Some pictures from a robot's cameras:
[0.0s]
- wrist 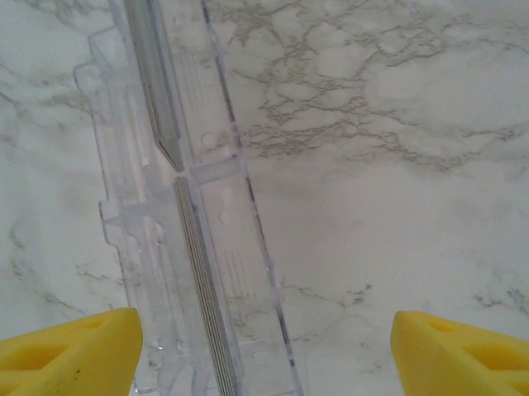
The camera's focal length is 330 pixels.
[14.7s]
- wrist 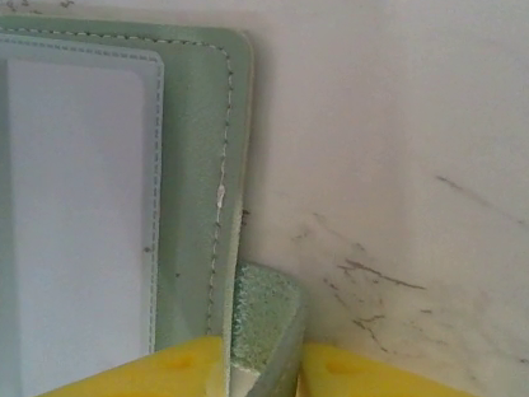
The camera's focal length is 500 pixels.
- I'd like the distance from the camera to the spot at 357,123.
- 80 millimetres
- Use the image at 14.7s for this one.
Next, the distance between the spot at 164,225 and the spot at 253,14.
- 41 millimetres
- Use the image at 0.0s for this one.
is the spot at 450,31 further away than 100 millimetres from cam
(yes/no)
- yes
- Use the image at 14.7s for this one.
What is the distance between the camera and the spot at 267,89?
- 85 millimetres
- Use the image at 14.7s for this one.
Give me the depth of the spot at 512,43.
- 69 millimetres
